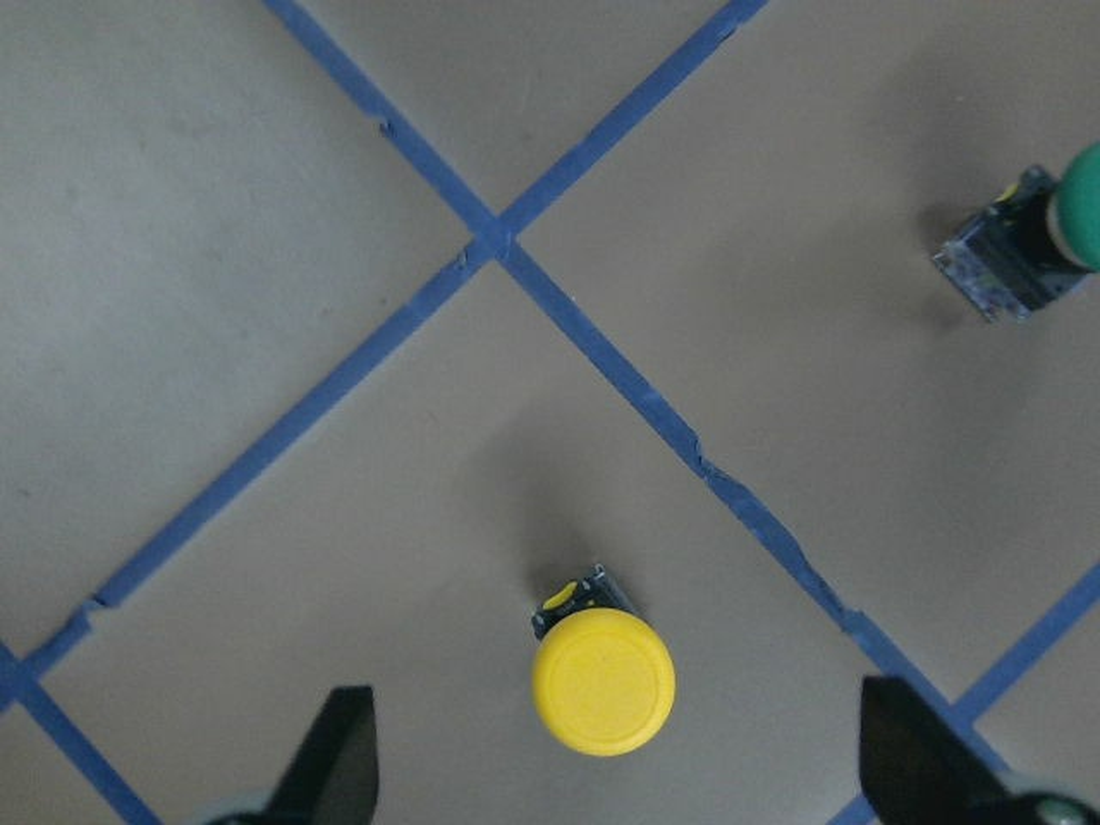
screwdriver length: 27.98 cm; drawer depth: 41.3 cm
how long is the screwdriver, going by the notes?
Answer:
the screwdriver is 27.98 cm long.
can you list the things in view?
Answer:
there's a yellow push button, a green-capped button, strips of blue tape, a gray surface and two dark gripper fingers.
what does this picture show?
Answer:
it's a view from above of a gray surface marked with crossing strips of blue tape, with a yellow push button near the bottom, a green-capped one at the right edge, and dark gripper fingers in the bottom corners.
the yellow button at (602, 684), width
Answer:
around 1.7 inches
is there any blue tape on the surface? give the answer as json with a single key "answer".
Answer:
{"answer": "yes"}
